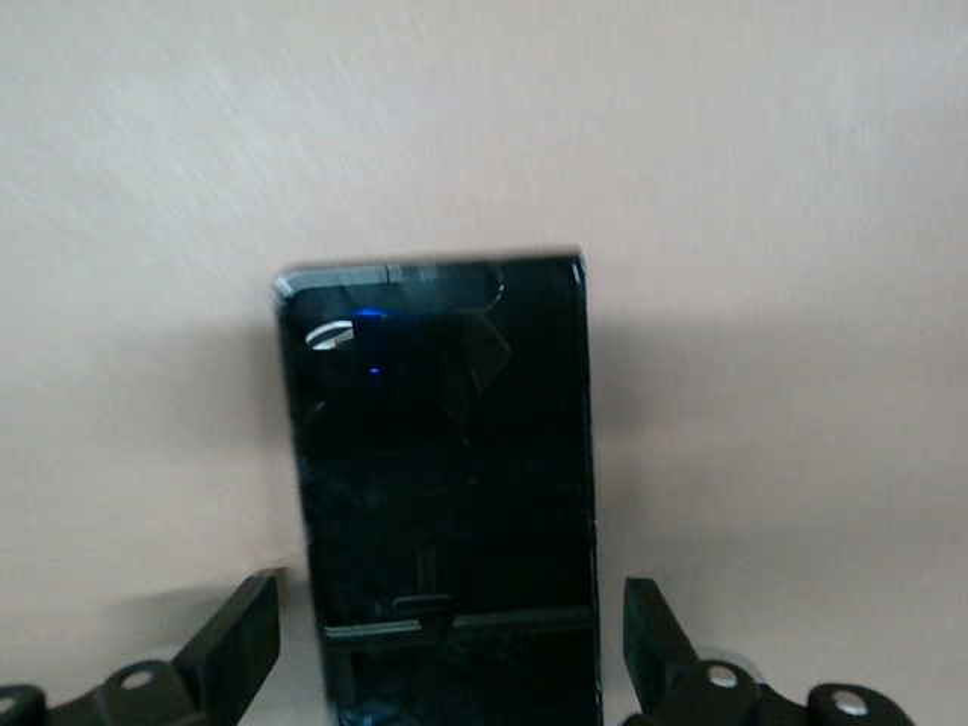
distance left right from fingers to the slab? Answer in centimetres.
left 0.2cm
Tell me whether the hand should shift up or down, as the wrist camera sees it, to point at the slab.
up
